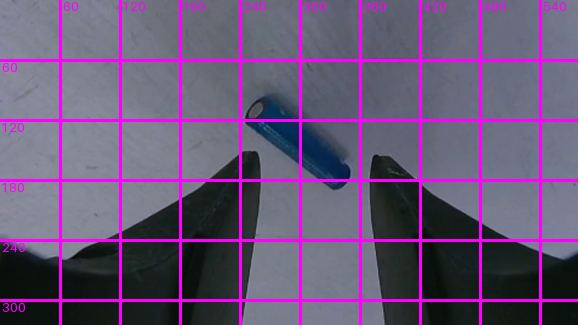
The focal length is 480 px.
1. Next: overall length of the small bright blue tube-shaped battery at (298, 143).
I'd guess 40 millimeters.
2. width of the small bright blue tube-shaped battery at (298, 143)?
11 millimeters
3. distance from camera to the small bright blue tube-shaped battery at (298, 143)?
Its depth is about 152 millimeters.
